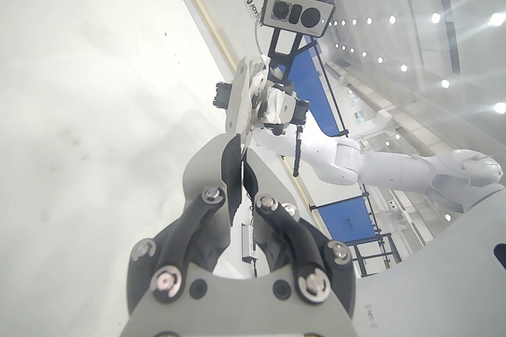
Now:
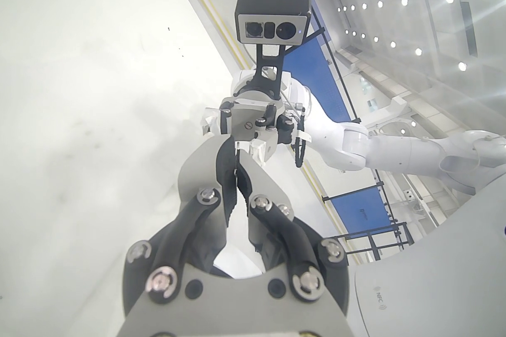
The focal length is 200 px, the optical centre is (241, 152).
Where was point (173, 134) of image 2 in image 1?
[164, 143]
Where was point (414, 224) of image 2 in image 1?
[397, 234]
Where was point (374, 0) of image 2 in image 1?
[363, 16]
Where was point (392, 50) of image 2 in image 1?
[379, 65]
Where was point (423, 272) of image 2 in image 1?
[414, 290]
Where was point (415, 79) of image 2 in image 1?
[400, 94]
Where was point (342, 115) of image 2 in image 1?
[331, 126]
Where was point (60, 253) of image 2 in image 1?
[35, 276]
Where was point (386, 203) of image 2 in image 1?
[370, 213]
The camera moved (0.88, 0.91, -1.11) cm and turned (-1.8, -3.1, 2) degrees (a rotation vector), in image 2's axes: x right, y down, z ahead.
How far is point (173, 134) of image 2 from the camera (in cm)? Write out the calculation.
In image 1: (164, 143)
Lens distortion: small
Corrected for the turn = (164, 143) rotated by (1.8, 3.1, -2) degrees = (176, 139)
Disparity in y = 139 - 134 = 5 px, too small to triangulate
Depth ~ 32.9 cm
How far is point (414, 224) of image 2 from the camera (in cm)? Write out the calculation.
In image 1: (397, 234)
Lens distortion: too large to triangulate
Depth ~ 445.2 cm
